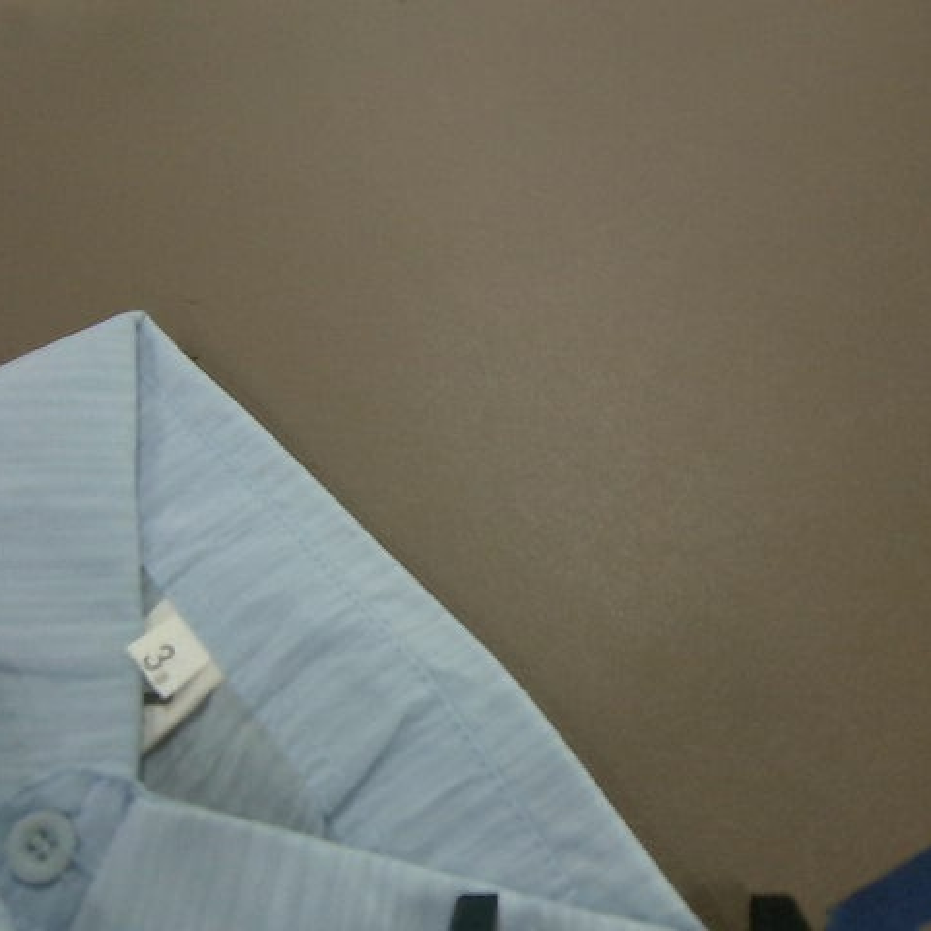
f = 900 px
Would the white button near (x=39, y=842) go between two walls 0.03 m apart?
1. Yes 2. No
1. Yes

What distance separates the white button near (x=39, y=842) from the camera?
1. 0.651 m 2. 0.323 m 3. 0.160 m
3. 0.160 m

